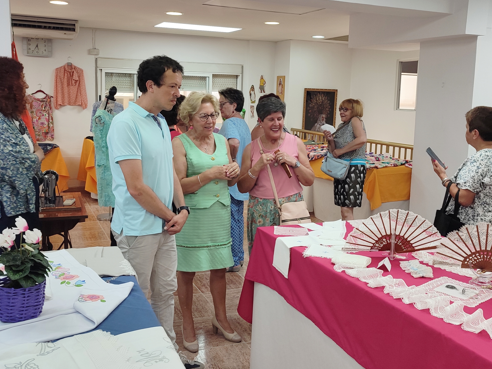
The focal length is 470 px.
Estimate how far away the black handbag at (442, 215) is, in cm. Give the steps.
Opposite edges: (447, 186), (454, 230)
Real size ≈ 26.9 cm
Size in the image = √((454 − 447)² + (230 − 186)²) = 45 px
Depth = focal length × real size / size in the image = 470 × 26.9 / 45 = 281.0 cm
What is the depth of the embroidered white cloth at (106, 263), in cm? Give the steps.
Opposite edges: (67, 249), (136, 274)
Real size ≈ 31.0 cm
Size in the image = √((136 − 67)² + (274 − 249)²) = 73 px
Depth = focal length × real size / size in the image = 470 × 31.0 / 73 = 199.6 cm
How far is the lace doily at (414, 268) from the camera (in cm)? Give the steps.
Opposite edges: (401, 261), (431, 277)
Real size ≈ 13.5 cm
Size in the image = √((431 − 401)² + (277 − 261)²) = 34 px
Depth = focal length × real size / size in the image = 470 × 13.5 / 34 = 186.6 cm
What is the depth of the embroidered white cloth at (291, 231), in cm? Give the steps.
Opposite edges: (273, 230), (308, 232)
Real size ≈ 18.1 cm
Size in the image = √((308 − 273)² + (232 − 230)²) = 35 px
Depth = focal length × real size / size in the image = 470 × 18.1 / 35 = 243.1 cm
